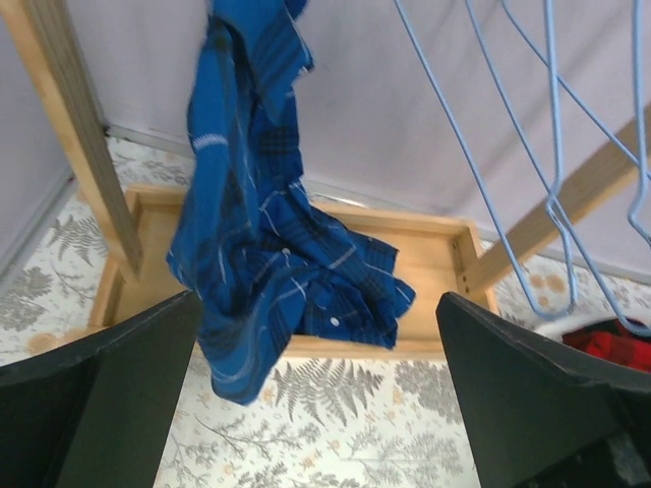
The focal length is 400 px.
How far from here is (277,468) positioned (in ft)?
1.578

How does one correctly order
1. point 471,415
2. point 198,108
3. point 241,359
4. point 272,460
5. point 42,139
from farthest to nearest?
point 42,139
point 272,460
point 241,359
point 198,108
point 471,415

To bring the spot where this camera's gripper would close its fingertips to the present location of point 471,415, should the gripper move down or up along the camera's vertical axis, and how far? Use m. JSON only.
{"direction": "down", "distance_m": 0.031}

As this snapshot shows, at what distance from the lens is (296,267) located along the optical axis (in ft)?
1.709

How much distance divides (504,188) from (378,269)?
0.277m

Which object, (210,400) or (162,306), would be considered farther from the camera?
(210,400)

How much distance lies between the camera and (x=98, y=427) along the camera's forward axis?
0.083 metres

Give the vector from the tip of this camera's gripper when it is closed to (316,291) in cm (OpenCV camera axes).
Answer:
(-1.2, 3.9, 39.4)

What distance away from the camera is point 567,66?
49.0 cm

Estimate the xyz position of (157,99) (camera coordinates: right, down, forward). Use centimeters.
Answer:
(-27.8, -24.5, 63.8)

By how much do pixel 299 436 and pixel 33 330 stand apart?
1.198 ft

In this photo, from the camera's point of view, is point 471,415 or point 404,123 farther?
point 404,123

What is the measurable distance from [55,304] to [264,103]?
449 mm

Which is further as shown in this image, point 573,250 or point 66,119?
point 573,250

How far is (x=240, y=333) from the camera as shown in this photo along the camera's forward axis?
263mm

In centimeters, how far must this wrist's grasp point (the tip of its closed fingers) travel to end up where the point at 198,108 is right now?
11.4

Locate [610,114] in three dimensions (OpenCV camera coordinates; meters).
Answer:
(0.387, -0.185, 0.535)

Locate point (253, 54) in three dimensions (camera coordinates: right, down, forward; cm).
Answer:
(-4.2, -11.0, 22.1)

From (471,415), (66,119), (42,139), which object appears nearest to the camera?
(471,415)

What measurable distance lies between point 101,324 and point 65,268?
0.135m

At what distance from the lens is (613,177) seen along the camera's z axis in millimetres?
400

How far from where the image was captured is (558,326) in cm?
55.9

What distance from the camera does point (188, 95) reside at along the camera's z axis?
2.046 ft

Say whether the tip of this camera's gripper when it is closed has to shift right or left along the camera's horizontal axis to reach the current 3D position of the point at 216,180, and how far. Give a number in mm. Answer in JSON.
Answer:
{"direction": "left", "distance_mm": 52}

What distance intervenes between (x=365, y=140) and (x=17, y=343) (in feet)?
1.828

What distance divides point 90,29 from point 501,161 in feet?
2.114

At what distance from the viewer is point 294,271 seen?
518 millimetres
